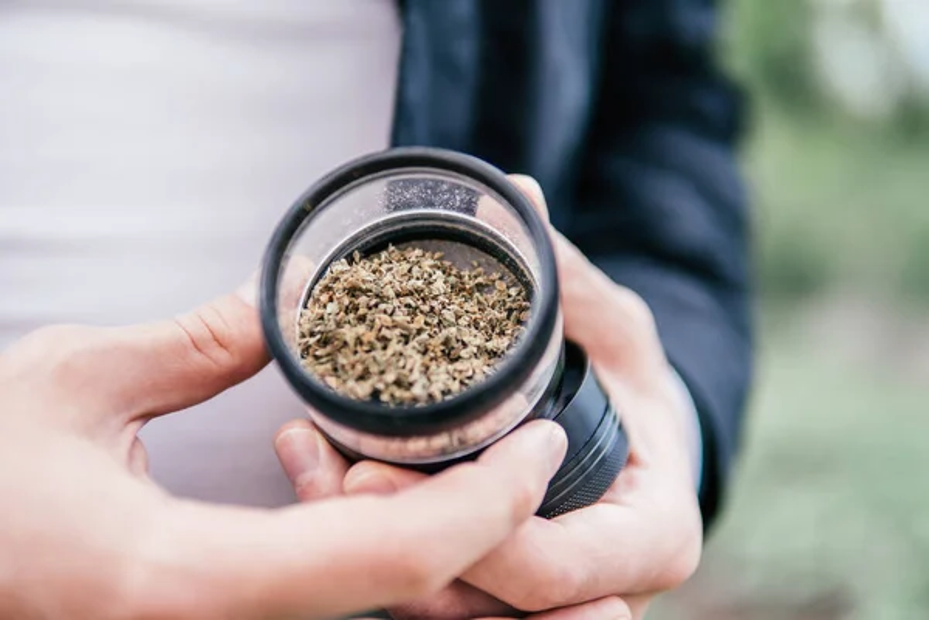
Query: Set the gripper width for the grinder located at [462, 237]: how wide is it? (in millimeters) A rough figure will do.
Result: 57 mm
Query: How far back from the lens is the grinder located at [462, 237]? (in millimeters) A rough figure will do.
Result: 278 mm
